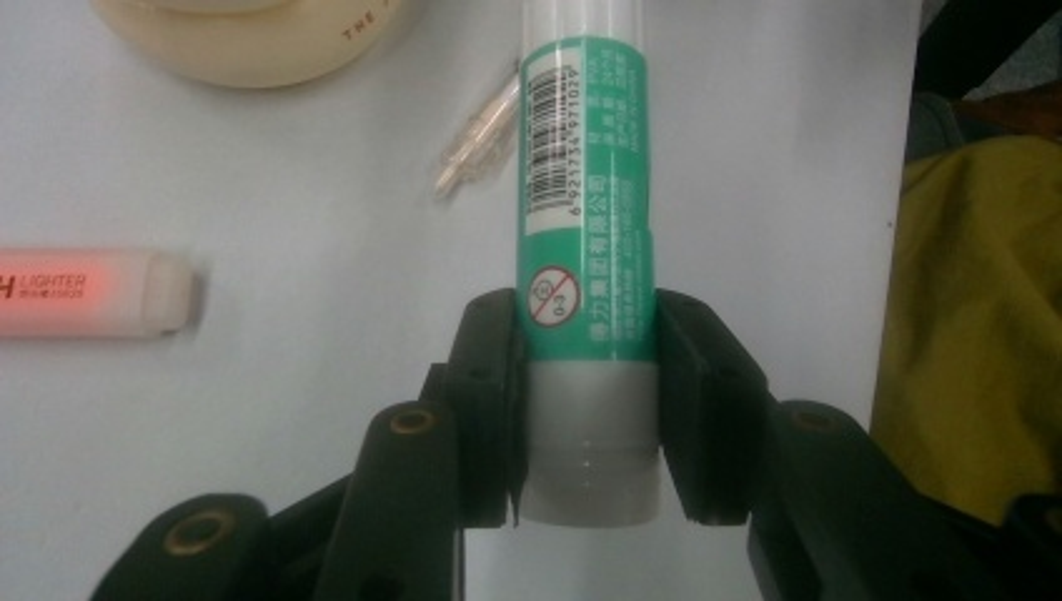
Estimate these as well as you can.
Tell me the actual length of the green label. I need it in cm.

5

Width across the green label, please. I need it in cm.

2

Give the 3D distance separating the cream pen holder at pixel (231, 43) and the green label at pixel (584, 284). I need it in cm.

14

Could you estimate how far the green label is from the camera (cm)?

8

